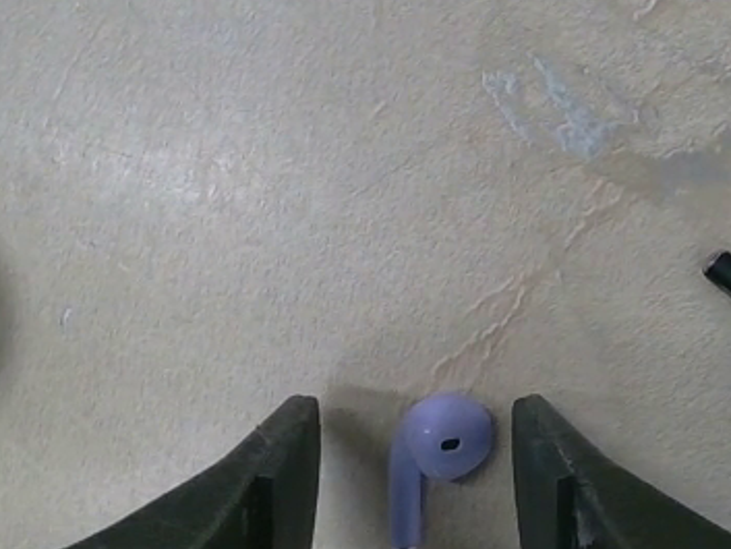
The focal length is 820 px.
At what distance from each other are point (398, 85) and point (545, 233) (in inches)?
1.48

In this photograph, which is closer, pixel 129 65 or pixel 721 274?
pixel 721 274

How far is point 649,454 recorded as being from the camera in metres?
0.146

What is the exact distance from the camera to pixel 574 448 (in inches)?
4.35

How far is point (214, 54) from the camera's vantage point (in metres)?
0.156

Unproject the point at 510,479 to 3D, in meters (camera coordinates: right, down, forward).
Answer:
(0.028, 0.039, 0.151)

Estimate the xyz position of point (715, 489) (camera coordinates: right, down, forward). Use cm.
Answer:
(6.5, 4.0, 14.4)

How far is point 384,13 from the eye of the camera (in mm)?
149

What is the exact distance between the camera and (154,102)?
0.159 m

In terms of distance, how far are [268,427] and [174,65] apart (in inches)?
2.89

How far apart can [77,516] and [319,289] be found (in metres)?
0.071

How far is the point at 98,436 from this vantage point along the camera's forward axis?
16.7 centimetres

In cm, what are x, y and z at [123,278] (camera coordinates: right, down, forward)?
(-4.7, 0.1, 16.3)

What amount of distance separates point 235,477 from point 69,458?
81mm

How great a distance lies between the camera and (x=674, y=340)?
14.4cm

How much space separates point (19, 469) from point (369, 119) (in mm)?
102

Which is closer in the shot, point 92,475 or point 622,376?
point 622,376

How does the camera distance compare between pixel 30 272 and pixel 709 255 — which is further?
pixel 30 272

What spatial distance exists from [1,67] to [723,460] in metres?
0.157

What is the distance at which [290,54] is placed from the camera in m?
0.153

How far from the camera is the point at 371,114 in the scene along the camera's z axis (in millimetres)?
151
